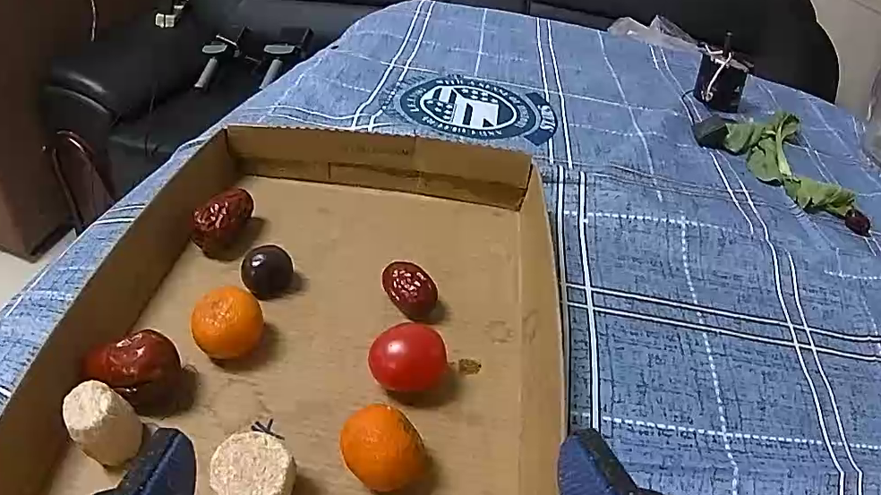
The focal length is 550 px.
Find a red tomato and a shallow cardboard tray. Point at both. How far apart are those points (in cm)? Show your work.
Red tomato: pixel (407, 355), depth ≈ 22.0 cm
Shallow cardboard tray: pixel (347, 202), depth ≈ 33.6 cm
Gap in the image plane ≈ 8.5 cm
Depth gap = 33.6 - 22.0 = 11.6 cm
Straight-line distance = √(gap in the image plane² + depth gap²) = √(8.5² + 11.6²) = 14.4 cm
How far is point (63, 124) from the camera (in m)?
1.25
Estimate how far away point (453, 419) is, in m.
0.23
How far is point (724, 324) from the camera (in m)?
0.27
